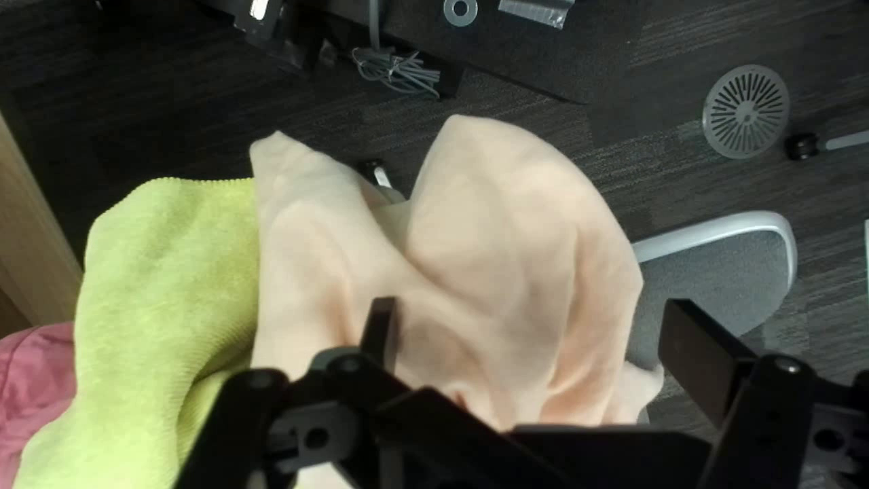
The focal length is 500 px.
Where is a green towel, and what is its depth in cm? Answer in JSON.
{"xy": [167, 299], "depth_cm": 20.8}
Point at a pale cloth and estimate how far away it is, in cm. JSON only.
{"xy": [499, 255], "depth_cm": 17.6}
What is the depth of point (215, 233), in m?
0.245
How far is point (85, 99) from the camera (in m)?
1.156
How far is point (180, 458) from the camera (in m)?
0.182
